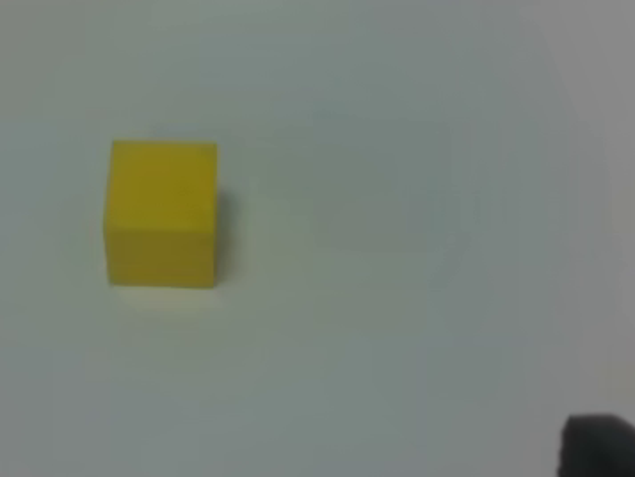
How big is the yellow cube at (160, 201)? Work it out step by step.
Physical size ≈ 5.3 cm
Edge pixels: (158, 284), (162, 142)
Size in the image = √((162 − 158)² + (284 − 142)²) = 142 px
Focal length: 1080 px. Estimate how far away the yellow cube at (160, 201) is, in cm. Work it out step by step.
Depth = focal length × physical size ÷ size in the image = 1080 × 5.3 ÷ 142 = 40.3 cm
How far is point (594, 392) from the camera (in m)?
0.383
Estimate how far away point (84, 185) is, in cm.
43.6
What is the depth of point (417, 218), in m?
0.429
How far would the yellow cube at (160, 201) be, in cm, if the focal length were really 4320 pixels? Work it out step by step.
Depth = focal length × physical size ÷ size in the image = 4320 × 5.3 ÷ 142 = 161.2 cm
